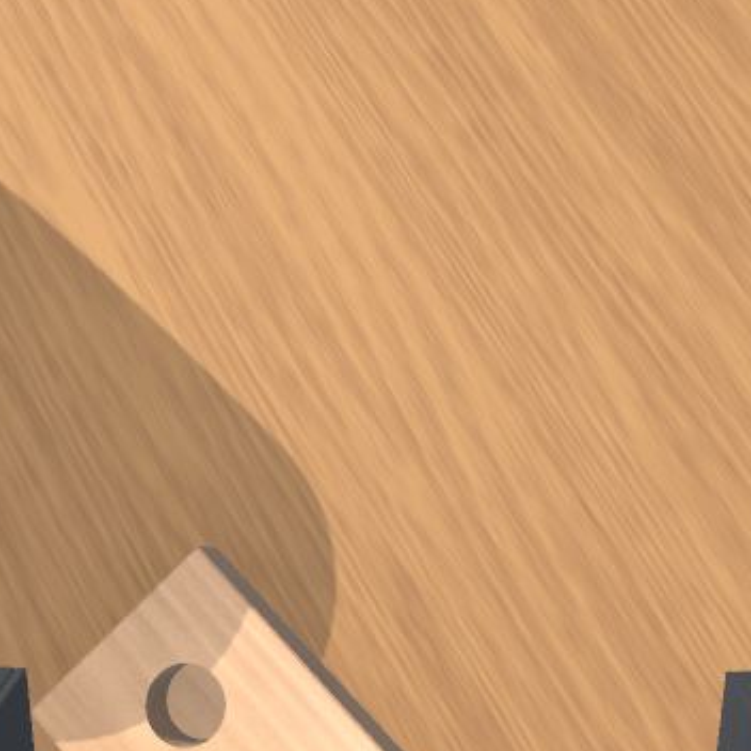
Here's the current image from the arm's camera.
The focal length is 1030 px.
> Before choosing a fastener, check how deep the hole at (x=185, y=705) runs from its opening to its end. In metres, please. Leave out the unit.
0.01
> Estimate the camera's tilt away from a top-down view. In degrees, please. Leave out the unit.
15
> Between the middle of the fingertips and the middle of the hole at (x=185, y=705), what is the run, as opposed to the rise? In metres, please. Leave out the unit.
0.04
